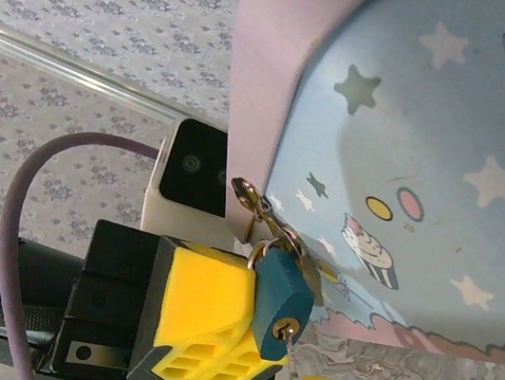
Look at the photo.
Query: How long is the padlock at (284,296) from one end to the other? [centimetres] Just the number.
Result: 3.2
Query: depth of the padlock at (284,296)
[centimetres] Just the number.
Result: 11.2
